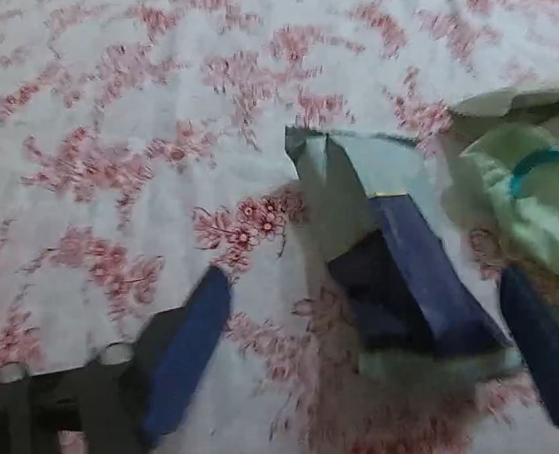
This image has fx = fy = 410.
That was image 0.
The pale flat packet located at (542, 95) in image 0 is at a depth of 6.1 inches.
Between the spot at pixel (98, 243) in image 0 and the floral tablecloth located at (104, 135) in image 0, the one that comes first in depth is the spot at pixel (98, 243) in image 0.
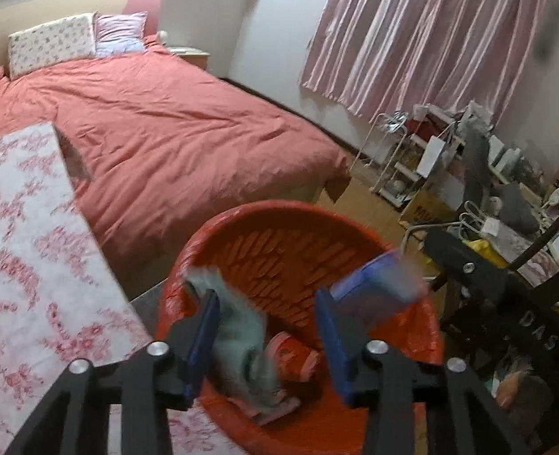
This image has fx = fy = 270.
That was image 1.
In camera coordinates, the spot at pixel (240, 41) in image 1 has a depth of 98.6 inches.
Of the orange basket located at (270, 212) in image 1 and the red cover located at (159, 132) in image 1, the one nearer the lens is the orange basket.
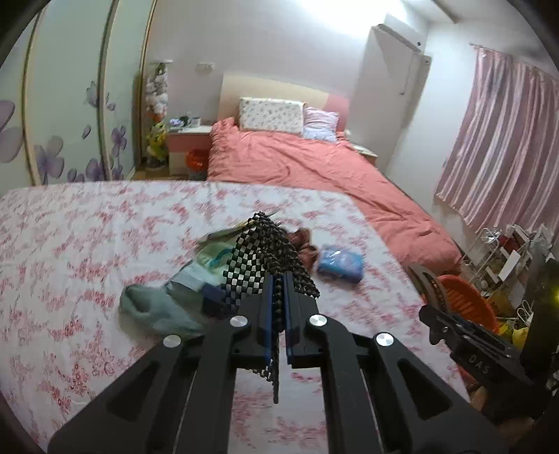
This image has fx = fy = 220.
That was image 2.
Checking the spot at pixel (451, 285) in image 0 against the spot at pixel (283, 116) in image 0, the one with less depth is the spot at pixel (451, 285) in image 0.
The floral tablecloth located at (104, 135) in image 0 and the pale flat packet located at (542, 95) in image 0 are 8.6 inches apart.
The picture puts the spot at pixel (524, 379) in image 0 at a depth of 4.8 inches.
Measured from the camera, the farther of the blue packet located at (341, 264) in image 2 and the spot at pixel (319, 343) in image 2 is the blue packet located at (341, 264) in image 2.
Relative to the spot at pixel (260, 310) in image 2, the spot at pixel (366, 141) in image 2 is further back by 98.6 inches.
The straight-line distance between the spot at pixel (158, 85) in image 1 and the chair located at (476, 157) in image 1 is 59.3 inches.
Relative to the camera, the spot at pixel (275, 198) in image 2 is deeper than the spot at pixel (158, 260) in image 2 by 7.8 inches.
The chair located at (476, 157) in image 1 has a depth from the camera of 36.0 inches.
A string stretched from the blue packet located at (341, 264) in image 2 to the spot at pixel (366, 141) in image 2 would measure 110.6 inches.
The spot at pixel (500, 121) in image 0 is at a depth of 6.2 inches.
